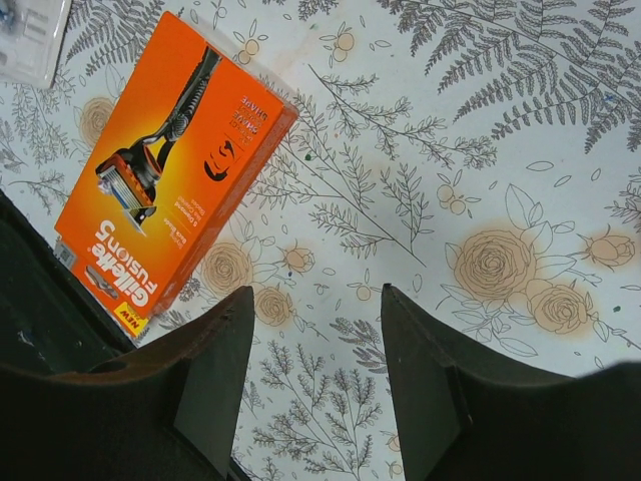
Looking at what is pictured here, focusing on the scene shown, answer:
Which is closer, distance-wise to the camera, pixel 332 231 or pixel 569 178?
pixel 569 178

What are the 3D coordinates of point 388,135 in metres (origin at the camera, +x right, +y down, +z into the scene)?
(0.039, -0.063, 0.228)

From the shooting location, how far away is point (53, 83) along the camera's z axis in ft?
0.989

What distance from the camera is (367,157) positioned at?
0.766 feet

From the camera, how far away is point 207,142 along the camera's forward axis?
23.9 centimetres

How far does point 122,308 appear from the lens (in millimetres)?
287

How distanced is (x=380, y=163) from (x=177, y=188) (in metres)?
0.128

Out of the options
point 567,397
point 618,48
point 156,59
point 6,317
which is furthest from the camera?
point 6,317

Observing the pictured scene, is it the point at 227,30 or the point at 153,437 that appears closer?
the point at 153,437

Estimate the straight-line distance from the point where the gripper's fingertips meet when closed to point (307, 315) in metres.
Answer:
0.114

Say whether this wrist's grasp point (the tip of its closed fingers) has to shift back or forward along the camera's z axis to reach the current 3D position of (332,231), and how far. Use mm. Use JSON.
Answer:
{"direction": "forward", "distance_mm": 97}

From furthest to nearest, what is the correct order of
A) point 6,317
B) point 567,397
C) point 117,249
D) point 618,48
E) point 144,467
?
point 6,317, point 117,249, point 618,48, point 144,467, point 567,397

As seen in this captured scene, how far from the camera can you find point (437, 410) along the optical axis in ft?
0.252

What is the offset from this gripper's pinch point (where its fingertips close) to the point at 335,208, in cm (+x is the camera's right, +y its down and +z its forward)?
(1.0, -4.1, 9.5)

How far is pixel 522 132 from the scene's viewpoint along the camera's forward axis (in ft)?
0.675

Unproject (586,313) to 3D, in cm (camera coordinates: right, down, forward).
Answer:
(14.2, 3.6, 20.8)

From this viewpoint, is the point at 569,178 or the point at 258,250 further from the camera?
the point at 258,250

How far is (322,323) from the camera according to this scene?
257 millimetres

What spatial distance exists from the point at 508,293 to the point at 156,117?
0.237 meters

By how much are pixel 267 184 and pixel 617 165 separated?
0.193 metres

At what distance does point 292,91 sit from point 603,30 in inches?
6.44

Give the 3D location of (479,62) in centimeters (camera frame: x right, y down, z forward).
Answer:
(8.4, -9.7, 20.8)

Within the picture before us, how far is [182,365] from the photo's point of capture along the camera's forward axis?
76mm

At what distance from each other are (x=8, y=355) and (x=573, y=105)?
476 mm

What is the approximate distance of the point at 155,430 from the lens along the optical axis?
62mm

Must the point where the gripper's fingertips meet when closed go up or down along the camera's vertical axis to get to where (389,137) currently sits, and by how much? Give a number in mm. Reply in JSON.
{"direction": "up", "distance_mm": 81}
